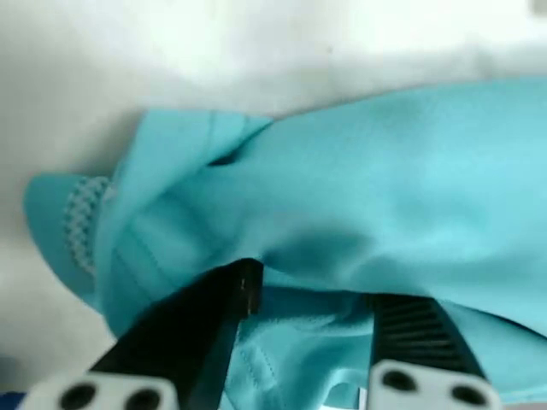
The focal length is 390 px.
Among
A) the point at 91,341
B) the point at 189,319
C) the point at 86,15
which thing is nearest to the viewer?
the point at 86,15

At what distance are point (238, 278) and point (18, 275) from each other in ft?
0.195

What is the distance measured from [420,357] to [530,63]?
6.7 cm

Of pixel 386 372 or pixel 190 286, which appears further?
pixel 190 286

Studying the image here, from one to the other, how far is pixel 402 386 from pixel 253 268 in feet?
0.174

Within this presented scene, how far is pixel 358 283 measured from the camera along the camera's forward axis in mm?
111

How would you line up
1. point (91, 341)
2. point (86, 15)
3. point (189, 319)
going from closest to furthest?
point (86, 15) → point (189, 319) → point (91, 341)

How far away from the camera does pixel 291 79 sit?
7.8cm

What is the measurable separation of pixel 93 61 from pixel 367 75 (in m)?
0.054

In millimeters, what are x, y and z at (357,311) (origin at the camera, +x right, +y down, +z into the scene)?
(28, 35, 127)

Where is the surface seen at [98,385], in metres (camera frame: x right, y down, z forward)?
(-0.033, 0.034, 0.073)

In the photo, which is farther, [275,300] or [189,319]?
[275,300]

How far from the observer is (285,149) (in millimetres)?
90

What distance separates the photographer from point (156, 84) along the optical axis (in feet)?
0.250

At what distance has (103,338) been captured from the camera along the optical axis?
128mm

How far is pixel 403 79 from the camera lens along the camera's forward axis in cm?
8.2

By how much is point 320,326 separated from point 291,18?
95 millimetres

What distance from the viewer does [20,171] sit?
0.085 meters

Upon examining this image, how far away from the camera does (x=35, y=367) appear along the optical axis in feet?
0.438

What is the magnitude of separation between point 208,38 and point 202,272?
65 millimetres

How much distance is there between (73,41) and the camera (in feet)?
0.234

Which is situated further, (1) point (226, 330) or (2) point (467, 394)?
(1) point (226, 330)

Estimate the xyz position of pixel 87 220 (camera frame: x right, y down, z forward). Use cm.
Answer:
(-4.5, 0.4, 9.4)
